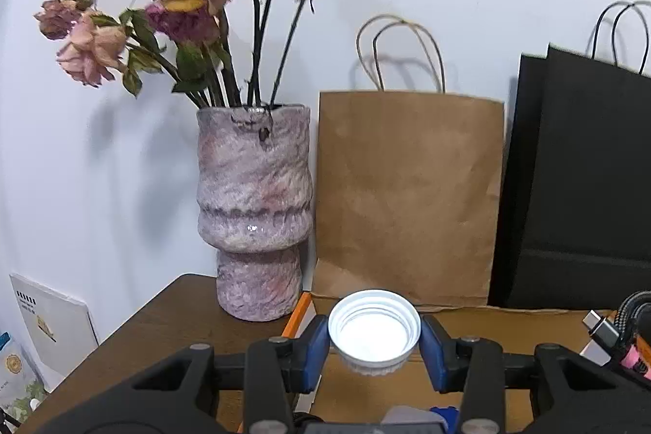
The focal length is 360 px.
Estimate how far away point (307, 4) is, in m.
0.38
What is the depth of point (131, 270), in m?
0.55
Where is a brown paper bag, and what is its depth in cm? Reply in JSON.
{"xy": [408, 165], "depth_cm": 37.5}
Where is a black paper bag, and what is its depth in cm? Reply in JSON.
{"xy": [613, 157], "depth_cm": 29.7}
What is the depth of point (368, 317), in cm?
15.4
